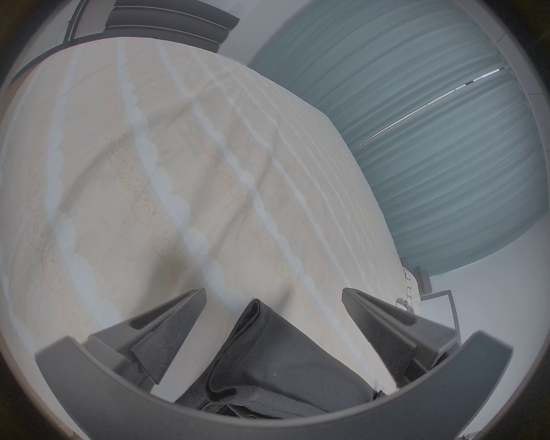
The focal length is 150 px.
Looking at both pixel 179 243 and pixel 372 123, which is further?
pixel 372 123

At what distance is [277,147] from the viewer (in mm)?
232

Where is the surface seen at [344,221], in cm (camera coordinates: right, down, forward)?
(15.5, 0.3, 31.3)

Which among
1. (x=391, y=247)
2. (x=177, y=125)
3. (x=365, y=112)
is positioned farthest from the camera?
(x=365, y=112)

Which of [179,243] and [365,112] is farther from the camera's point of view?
[365,112]

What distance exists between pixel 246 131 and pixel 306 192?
13.1 centimetres

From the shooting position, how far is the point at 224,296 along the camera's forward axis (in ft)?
0.33

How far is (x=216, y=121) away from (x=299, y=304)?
23.8 cm

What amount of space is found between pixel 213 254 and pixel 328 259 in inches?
6.80

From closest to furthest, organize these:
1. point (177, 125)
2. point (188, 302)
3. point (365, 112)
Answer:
point (188, 302)
point (177, 125)
point (365, 112)

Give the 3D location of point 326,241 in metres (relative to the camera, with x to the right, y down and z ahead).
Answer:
(0.082, 0.034, 0.227)

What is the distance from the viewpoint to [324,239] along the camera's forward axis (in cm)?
22.7

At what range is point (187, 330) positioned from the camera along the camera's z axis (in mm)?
64

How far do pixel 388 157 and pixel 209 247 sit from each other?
1464 mm

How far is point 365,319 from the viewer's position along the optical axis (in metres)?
0.06

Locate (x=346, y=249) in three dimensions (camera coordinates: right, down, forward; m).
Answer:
(0.140, 0.058, 0.271)

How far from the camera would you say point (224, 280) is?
0.345 ft

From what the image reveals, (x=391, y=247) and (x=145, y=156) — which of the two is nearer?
(x=145, y=156)

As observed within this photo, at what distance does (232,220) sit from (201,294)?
0.217ft

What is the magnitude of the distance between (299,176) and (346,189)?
258 mm

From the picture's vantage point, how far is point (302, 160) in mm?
275

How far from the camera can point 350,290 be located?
8.2cm

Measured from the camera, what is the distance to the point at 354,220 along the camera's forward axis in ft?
1.22
